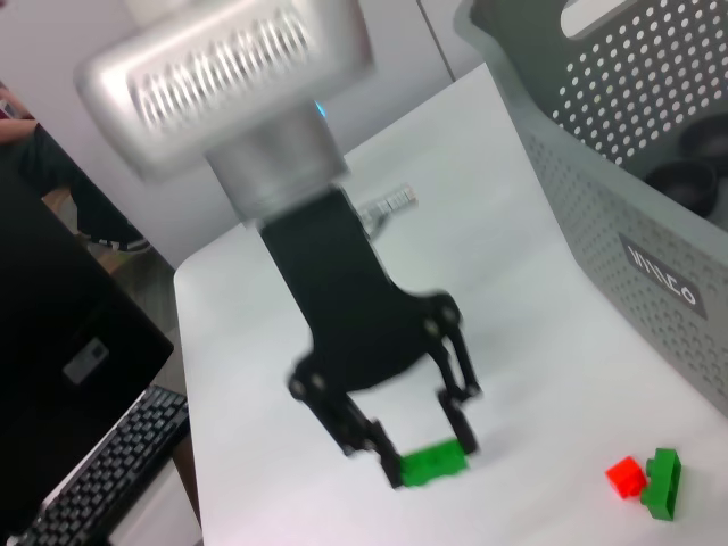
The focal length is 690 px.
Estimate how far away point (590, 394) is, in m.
0.40
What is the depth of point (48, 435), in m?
0.75
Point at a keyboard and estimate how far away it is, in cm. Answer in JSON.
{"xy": [102, 478], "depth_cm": 85.0}
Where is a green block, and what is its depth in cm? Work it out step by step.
Position in the image: (433, 463)
Endpoints: (400, 474), (463, 453)
Span in the image = sqrt((463 - 400)^2 + (474 - 453)^2) = 66 px
Actual span: about 3.6 cm
Distance from the camera = focal length * actual span / span in the image = 690 * 3.6 / 66 = 37.6 cm
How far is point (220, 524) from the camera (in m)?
0.47
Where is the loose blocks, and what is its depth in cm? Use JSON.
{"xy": [643, 480], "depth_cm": 34.3}
